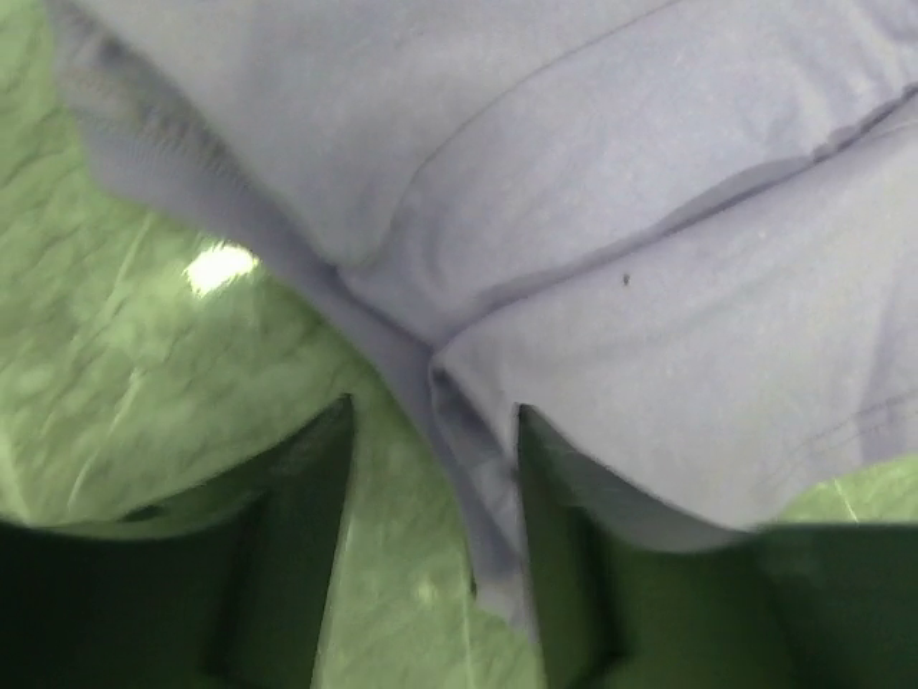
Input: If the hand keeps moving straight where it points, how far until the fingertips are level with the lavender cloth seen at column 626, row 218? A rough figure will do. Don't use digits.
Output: Sixty-seven millimetres.
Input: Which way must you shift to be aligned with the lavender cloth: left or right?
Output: Right.
